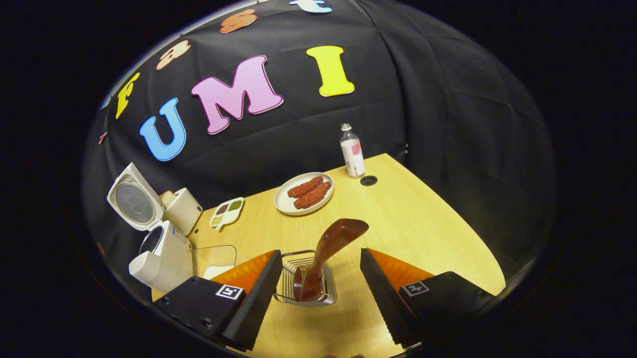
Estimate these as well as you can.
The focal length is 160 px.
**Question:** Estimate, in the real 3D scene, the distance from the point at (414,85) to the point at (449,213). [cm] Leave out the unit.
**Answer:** 64.4

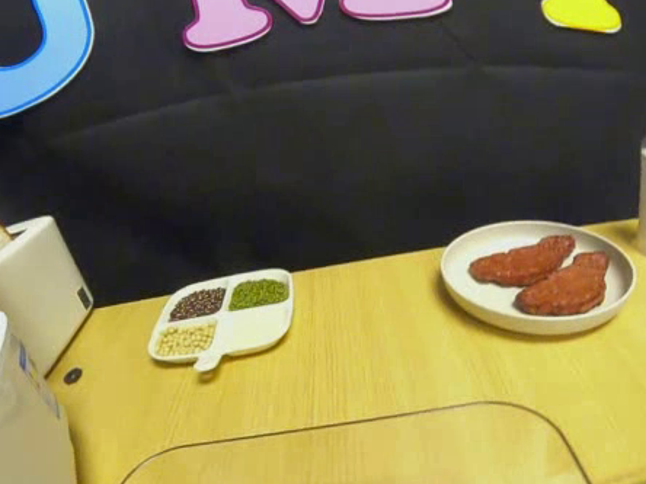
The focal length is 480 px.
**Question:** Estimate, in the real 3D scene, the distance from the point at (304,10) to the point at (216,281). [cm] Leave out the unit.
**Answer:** 41.2

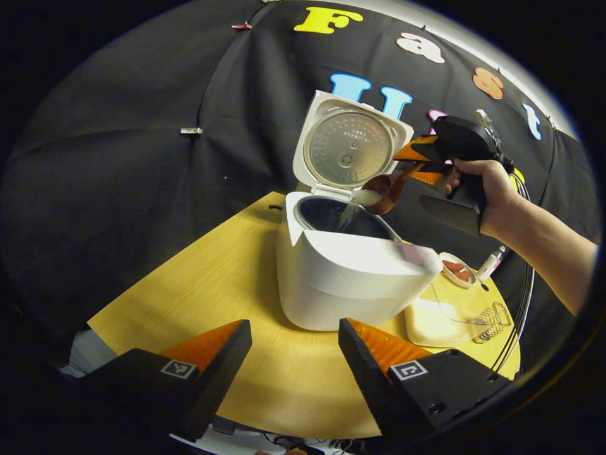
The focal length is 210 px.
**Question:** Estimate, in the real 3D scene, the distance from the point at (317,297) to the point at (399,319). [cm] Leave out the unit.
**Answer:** 25.4

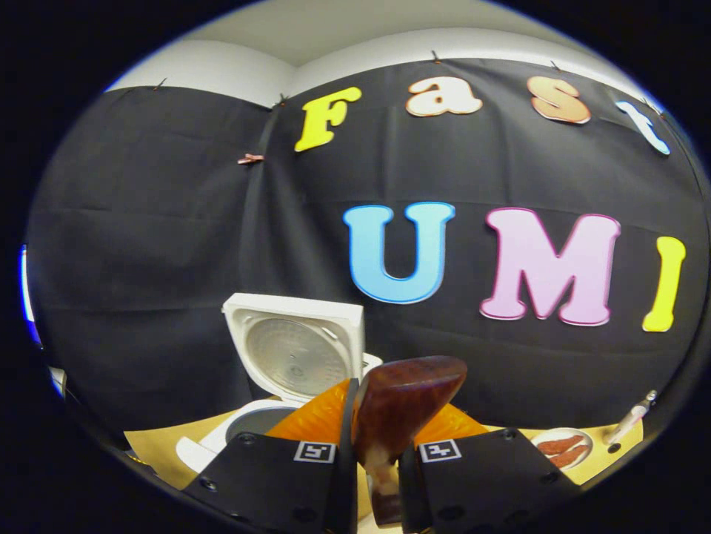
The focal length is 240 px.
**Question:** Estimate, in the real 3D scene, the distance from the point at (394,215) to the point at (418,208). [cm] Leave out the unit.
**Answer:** 7.5

